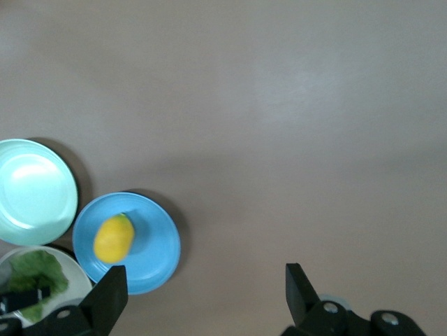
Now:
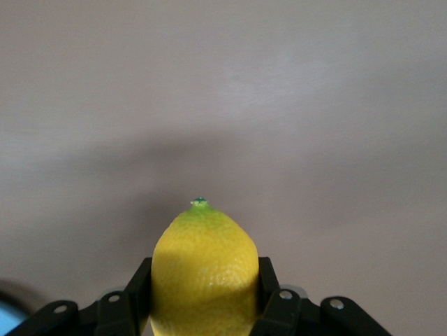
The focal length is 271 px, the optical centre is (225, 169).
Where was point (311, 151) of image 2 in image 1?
[351, 114]
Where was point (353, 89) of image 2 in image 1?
[379, 76]
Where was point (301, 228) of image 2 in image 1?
[343, 164]
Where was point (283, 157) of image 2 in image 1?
[334, 117]
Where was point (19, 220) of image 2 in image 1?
[167, 151]
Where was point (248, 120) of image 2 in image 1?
[314, 93]
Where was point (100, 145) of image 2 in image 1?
[222, 105]
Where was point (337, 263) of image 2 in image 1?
[366, 189]
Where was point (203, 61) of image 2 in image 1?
[289, 57]
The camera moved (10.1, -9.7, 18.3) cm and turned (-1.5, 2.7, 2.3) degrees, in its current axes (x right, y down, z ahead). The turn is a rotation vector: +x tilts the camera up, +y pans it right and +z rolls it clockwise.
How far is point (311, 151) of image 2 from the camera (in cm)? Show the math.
Same point in image 1: (351, 114)
Lens distortion: small
With the camera's turn undone = (351, 114) rotated by (1.5, -2.7, -2.3) degrees = (334, 103)
Parallax in y = 103 - 151 = -48 px
Pixels from centre = 103 - 169 = -66 px
Depth = (focal length × move down - pixels from centre × move ahead) / parallax = (271 × (-9.7) - (-66) × 18.3) / (-48) = (-2628.7 - (-1207.8)) / (-48) = -1420.9 / (-48) = 29.6 cm
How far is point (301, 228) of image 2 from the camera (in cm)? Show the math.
Same point in image 1: (343, 164)
Lens distortion: small
With the camera's turn undone = (343, 164) rotated by (1.5, -2.7, -2.3) degrees = (328, 153)
Parallax in y = 153 - 228 = -75 px
Pixels from centre = 153 - 169 = -16 px
Depth = (focal length × move down - pixels from centre × move ahead) / parallax = (271 × (-9.7) - (-16) × 18.3) / (-75) = (-2628.7 - (-292.8)) / (-75) = -2335.9 / (-75) = 31.1 cm
